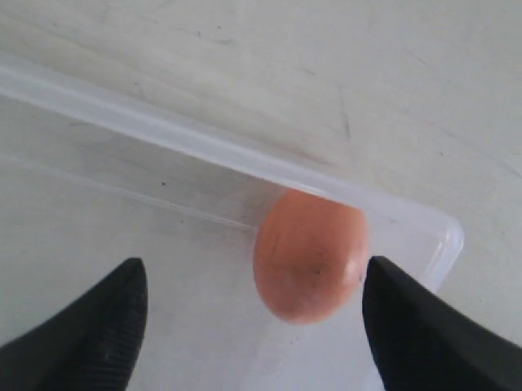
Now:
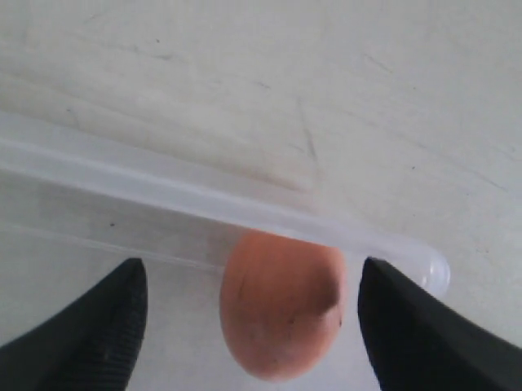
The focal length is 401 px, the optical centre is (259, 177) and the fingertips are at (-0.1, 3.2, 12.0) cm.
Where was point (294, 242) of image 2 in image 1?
[327, 206]
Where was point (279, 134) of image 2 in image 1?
[318, 116]
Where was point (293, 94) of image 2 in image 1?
[334, 81]
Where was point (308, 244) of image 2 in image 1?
[337, 205]
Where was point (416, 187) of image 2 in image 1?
[441, 170]
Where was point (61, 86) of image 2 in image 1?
[131, 62]
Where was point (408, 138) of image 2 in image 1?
[439, 127]
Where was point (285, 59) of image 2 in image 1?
[331, 50]
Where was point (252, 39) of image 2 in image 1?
[302, 30]
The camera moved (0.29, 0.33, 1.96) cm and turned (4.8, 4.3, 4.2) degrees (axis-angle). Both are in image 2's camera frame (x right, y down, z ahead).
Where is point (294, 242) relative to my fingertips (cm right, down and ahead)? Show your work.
In image 1: (327, 206)
Lens distortion: small
With the camera's turn undone = (327, 206) rotated by (-4.8, -4.3, -4.2) degrees = (300, 236)
Shift in x = 300 - 294 = 6 px, too small to triangulate
Estimated depth ≈ 13.1 cm
Right of the camera = (x - centre x) · depth / focal length = (294 - 259) · 13.1 / 401 = 1.1 cm
Down from the camera = (y - centre y) · depth / focal length = (242 - 177) · 13.1 / 401 = 2.1 cm
Offset = (right, down, depth) - fingertips = (1.1, 2.1, 13.1) - (-0.1, 3.2, 12.0) = (1.2, -1.1, 1.1) cm
Would the fingertips close on that exact spot? maybe
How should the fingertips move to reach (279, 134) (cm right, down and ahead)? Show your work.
In image 1: (318, 116)
Lens distortion: small
With the camera's turn undone = (318, 116) rotated by (-4.8, -4.3, -4.2) degrees = (284, 147)
Shift in y = 147 - 134 = 13 px
Pixels from centre = 147 - 177 = -30 px
Depth = (focal length · move down - pixels from centre · move ahead) / shift = (401 · 0.33 - (-30) · 1.96) / 13 = (132.33 - (-58.8)) / 13 = 191.13 / 13 = 14.7 cm
Right of the camera = (x - centre x) · depth / focal length = (279 - 259) · 14.7 / 401 = 0.7 cm
Down from the camera = (y - centre y) · depth / focal length = (134 - 177) · 14.7 / 401 = -1.6 cm
Offset = (right, down, depth) - fingertips = (0.7, -1.6, 14.7) - (-0.1, 3.2, 12.0) = (0.8, -4.8, 2.7) cm
Would the fingertips close on that exact spot? no
